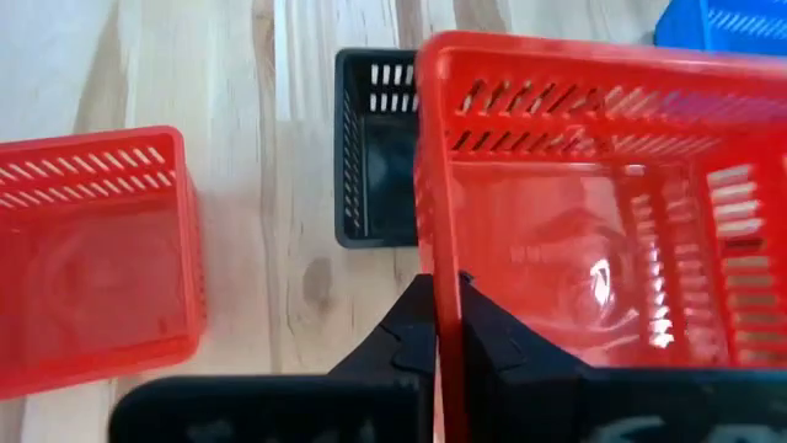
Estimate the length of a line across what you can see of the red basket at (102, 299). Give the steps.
Real size ≈ 11.2 cm
Edge pixels: (85, 135), (104, 377)
Apparent size = √((104 - 85)² + (377 - 135)²) = 243 px
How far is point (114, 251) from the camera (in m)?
0.230
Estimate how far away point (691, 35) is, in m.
0.271
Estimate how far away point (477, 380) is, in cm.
7.1
